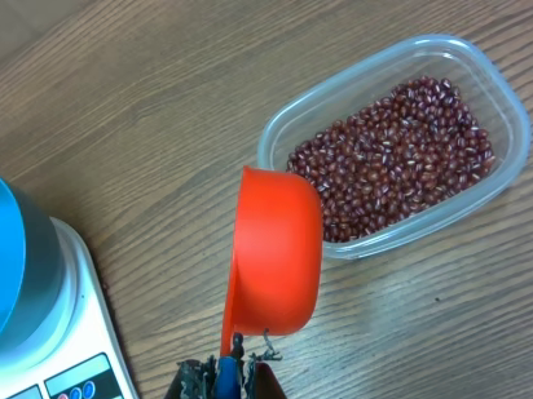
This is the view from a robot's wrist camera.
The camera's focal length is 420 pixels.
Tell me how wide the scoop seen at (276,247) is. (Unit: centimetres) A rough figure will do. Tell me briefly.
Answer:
Close to 3 centimeters.
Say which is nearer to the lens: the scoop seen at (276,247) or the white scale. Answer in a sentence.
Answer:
The scoop sits closer.
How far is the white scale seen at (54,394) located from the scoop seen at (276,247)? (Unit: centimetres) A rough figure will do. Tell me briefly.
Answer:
Around 32 centimeters.
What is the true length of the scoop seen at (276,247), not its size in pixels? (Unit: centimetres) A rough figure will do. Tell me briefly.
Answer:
Approximately 5 centimeters.
